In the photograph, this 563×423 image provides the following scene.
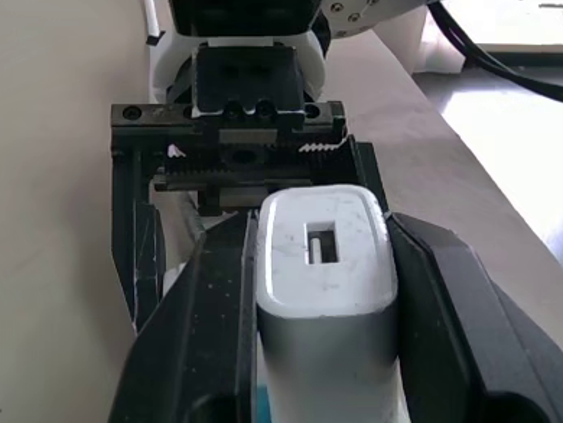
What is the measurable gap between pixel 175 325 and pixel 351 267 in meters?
0.031

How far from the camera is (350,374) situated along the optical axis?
0.089 metres

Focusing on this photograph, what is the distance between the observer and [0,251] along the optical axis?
0.208 metres

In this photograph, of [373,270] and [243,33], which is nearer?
[373,270]

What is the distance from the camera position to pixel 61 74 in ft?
1.022

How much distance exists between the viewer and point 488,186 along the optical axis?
27.0 cm

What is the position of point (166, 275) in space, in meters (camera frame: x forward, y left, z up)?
(0.160, 0.032, -0.018)

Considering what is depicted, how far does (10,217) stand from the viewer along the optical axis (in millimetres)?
222

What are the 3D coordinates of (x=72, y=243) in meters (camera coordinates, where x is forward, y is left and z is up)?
(0.216, 0.079, -0.012)

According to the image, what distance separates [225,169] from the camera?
196mm

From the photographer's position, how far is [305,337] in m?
0.084

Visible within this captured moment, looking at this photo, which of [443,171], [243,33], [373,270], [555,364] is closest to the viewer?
[555,364]

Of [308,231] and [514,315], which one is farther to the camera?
[308,231]

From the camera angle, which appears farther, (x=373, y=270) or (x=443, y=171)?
(x=443, y=171)

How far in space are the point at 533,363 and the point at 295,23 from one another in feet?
0.398

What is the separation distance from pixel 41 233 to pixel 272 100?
110 millimetres

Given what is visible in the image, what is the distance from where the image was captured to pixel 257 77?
17.2cm

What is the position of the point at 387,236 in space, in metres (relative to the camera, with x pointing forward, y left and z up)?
(0.094, -0.017, -0.004)

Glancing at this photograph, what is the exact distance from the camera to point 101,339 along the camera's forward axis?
0.609ft

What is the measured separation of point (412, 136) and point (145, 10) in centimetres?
21.0

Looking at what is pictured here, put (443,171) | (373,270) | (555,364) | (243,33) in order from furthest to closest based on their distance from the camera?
(443,171) > (243,33) > (373,270) > (555,364)

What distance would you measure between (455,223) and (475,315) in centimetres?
18.9
